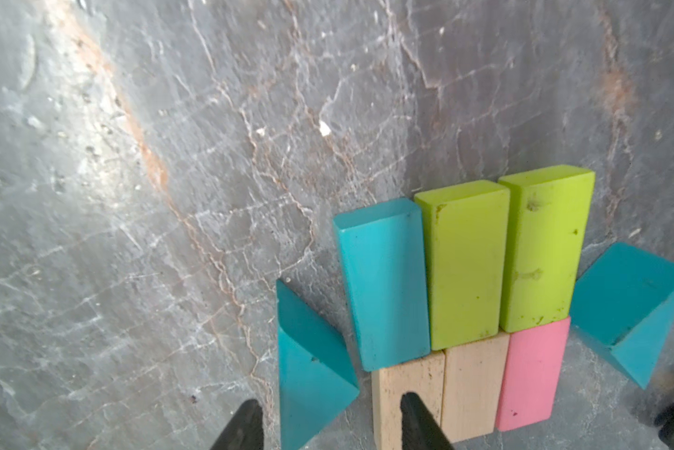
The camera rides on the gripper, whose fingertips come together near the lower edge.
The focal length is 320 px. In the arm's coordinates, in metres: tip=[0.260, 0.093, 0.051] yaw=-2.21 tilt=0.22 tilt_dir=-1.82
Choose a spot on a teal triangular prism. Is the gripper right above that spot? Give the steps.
Teal triangular prism: pixel (309, 363)
Spot straight below the gripper: (321, 391)
Error right in the image: about -0.005 m
Error up in the image: about 0.011 m
Image right, in the arm's axes = (cos(yaw), sin(yaw)) = (cos(-2.21), sin(-2.21)) = (-0.597, -0.803)
Image up, in the arm's axes = (-sin(yaw), cos(yaw)) = (0.803, -0.597)
Move = error right * image right + error up * image up = -0.005 * (-0.597, -0.803) + 0.011 * (0.803, -0.597) = (0.012, -0.003) m
New position = tip + move = (0.260, 0.093) + (0.012, -0.003) = (0.272, 0.090) m
Length of the move = sqrt(0.012^2 + (-0.003)^2) = 0.012 m
Lined up (within 0.02 m)? 0.012 < 0.02, so yes
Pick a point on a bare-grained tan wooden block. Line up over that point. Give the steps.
Bare-grained tan wooden block: pixel (473, 387)
Spot straight below the gripper: (321, 391)
Error right in the image: about 0.073 m
Error up in the image: about -0.026 m
Image right, in the arm's axes = (cos(yaw), sin(yaw)) = (cos(-2.21), sin(-2.21)) = (-0.597, -0.803)
Image up, in the arm's axes = (-sin(yaw), cos(yaw)) = (0.803, -0.597)
Move = error right * image right + error up * image up = 0.073 * (-0.597, -0.803) + (-0.026) * (0.803, -0.597) = (-0.064, -0.043) m
New position = tip + move = (0.260, 0.093) + (-0.064, -0.043) = (0.196, 0.050) m
Length of the move = sqrt((-0.064)^2 + (-0.043)^2) = 0.077 m
Lined up before moving (within 0.02 m)? 0.077 >= 0.02, so no
